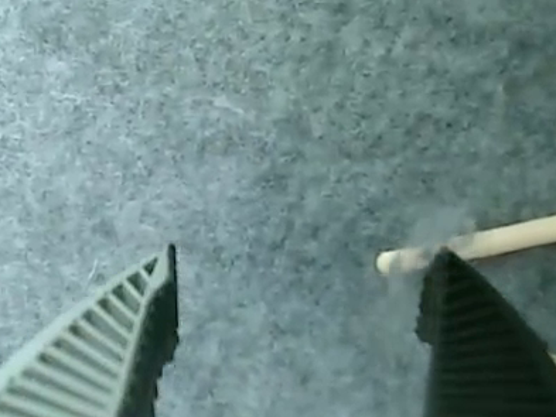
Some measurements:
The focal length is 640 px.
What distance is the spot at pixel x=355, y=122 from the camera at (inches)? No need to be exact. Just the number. 6
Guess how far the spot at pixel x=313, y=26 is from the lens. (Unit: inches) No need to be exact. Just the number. 6
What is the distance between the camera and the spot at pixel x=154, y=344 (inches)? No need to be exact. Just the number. 4
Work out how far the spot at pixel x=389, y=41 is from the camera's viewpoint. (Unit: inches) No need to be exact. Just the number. 6
